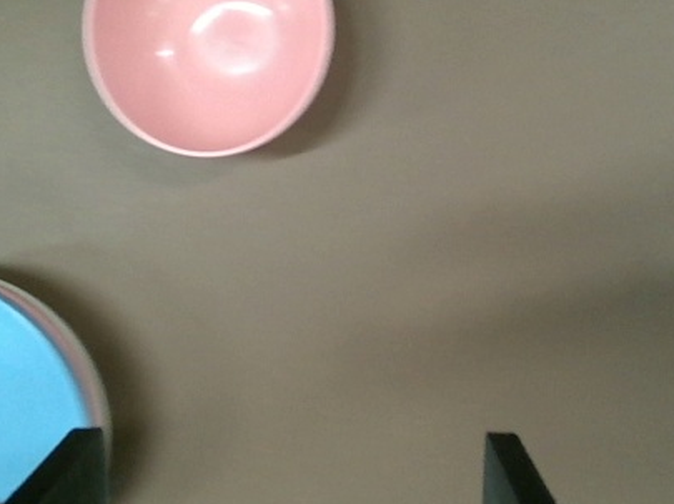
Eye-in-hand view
the pink plate at (208, 7) forward distance from tips along the gripper's pointing direction: 235 millimetres
side offset from the gripper to the pink plate at (208, 7): Left by 66 millimetres
